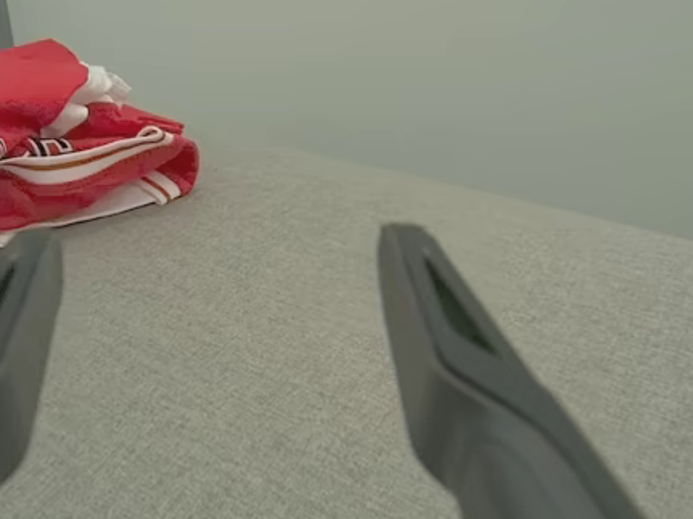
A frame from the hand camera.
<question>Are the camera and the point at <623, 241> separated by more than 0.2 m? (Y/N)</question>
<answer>Y.</answer>
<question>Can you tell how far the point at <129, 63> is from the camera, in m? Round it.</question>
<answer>0.97</answer>
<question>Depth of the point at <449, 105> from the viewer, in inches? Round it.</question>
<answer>31</answer>
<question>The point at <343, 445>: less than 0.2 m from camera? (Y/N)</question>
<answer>N.</answer>
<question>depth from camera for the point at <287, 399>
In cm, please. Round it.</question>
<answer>32</answer>
